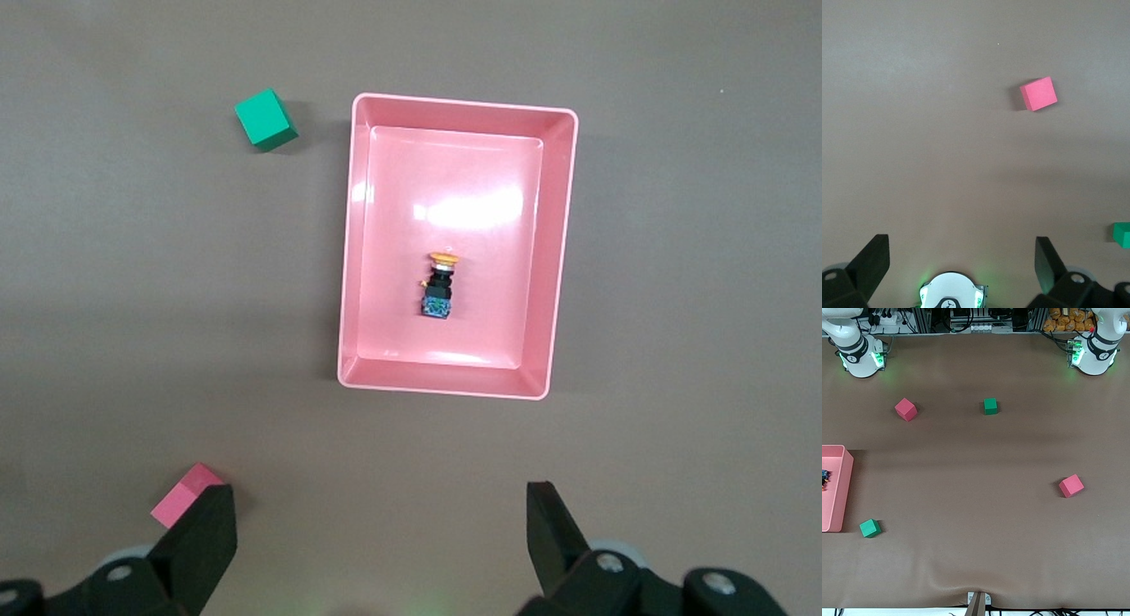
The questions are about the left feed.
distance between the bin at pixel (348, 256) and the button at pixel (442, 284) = 12.5 centimetres.
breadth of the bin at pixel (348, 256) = 24.8 centimetres.
